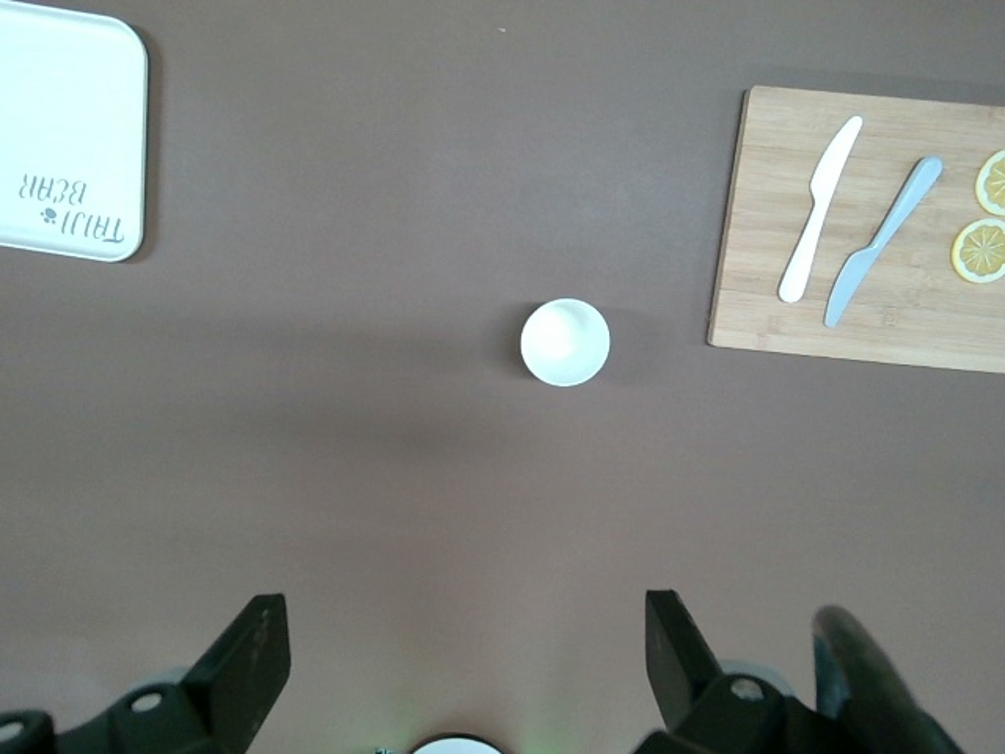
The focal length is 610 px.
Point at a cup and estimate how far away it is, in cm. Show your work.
Pixel: (567, 341)
Endpoints: (565, 299), (565, 387)
Size in the image = 387 - 299 = 88 px
Real size ≈ 7.8 cm
Distance = focal length * real size / size in the image = 610 * 7.8 / 88 = 54.1 cm
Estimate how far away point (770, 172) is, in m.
0.558
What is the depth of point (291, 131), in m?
0.573
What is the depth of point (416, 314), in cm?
60.6
